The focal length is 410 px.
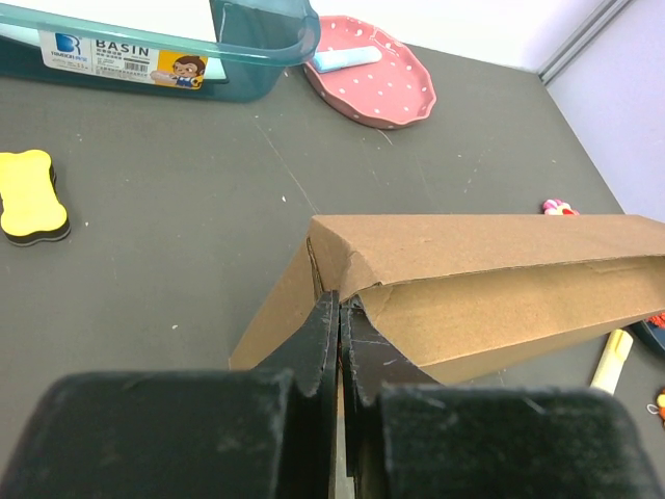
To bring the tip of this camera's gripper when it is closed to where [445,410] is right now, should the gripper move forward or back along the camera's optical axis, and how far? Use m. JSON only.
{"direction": "back", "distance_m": 0.117}

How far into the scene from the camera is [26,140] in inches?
12.69

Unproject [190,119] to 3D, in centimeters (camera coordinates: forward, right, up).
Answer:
(39.9, -14.5, 13.0)

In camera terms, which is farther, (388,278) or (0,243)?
(0,243)

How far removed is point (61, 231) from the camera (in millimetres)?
291

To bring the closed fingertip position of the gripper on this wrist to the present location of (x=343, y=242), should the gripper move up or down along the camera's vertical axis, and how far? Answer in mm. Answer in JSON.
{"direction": "up", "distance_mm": 22}

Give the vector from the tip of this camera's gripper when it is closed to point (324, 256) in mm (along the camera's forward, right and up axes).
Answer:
(7, -6, 17)

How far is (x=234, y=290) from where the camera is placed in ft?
1.09

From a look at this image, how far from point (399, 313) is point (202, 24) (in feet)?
1.33

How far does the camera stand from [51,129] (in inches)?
13.21

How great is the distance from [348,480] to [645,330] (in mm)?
574

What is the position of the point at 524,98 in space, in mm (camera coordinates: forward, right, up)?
(716, 332, 270)

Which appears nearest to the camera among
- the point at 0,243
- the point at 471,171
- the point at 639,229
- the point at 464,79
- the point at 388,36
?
the point at 639,229

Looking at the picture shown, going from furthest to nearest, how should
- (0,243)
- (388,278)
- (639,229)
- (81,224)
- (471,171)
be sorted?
(471,171)
(81,224)
(0,243)
(639,229)
(388,278)

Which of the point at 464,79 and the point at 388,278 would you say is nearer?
the point at 388,278

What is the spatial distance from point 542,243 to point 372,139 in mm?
332

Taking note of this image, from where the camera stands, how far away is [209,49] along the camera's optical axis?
0.34 metres

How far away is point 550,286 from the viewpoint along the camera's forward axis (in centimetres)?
21.4

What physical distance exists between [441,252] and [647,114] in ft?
2.45

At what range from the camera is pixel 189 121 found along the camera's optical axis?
39.7 cm

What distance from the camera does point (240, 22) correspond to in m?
0.50

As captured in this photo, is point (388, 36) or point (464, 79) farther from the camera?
point (464, 79)

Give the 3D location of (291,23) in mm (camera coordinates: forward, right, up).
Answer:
(454, -52, 256)

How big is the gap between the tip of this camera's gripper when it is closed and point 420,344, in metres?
0.04

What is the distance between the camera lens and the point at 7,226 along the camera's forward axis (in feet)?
0.89

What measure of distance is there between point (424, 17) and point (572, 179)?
1.145 ft

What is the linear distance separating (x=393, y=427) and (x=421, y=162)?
1.652 feet
